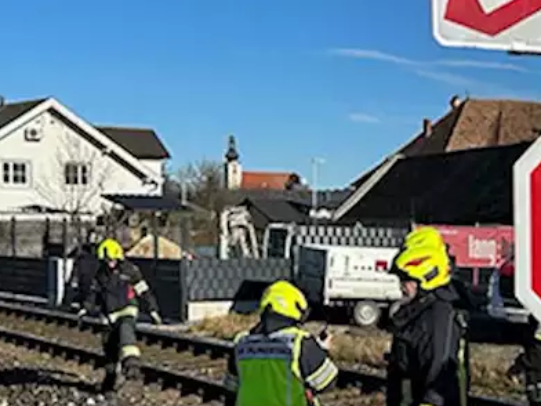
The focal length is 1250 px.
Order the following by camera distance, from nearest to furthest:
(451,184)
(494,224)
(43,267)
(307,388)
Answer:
(307,388)
(43,267)
(494,224)
(451,184)

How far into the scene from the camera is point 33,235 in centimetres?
5041

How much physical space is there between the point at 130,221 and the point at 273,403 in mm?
39341

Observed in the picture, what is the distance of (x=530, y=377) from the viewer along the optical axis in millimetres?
7375

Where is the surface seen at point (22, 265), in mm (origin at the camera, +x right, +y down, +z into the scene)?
(-6486, 1707, 34884)

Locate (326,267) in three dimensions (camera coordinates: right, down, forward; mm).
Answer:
(1215, 1389, 27287)

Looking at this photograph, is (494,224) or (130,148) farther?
(130,148)

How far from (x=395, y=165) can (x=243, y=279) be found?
3583 centimetres

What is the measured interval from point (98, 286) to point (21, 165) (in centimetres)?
5375

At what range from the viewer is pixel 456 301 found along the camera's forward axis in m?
7.04

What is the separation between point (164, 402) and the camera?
15.7 m

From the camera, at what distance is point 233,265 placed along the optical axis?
27836 millimetres

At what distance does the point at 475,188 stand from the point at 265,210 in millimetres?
22280

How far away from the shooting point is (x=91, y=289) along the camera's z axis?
19215 millimetres

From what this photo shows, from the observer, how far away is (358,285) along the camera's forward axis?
27.4 meters

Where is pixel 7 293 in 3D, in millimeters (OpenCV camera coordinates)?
(-7127, 2527, 36119)

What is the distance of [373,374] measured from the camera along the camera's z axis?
1695cm

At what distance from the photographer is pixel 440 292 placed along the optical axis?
6872mm

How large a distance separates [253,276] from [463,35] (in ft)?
84.3

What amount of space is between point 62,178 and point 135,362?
176ft

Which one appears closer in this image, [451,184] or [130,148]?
[451,184]

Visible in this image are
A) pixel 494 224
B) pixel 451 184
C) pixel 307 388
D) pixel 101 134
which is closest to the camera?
pixel 307 388

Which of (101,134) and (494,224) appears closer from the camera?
(494,224)
